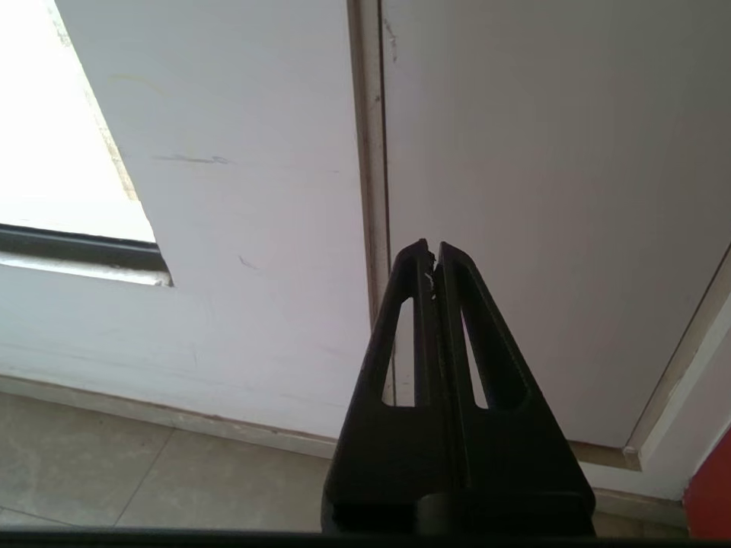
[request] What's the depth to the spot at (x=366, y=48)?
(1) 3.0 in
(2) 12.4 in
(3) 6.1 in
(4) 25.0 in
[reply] 4
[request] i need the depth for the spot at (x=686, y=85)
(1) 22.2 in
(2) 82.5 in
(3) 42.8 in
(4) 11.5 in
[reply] 1
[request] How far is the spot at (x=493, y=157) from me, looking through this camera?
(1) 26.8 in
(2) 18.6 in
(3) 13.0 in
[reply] 1
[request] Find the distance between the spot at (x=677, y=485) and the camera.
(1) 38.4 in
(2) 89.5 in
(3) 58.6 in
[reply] 1
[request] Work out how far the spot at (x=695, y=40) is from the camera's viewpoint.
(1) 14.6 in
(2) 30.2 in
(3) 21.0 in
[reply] 3
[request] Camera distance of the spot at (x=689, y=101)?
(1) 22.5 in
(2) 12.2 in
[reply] 1
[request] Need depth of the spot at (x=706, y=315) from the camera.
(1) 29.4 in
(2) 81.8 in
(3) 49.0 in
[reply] 1
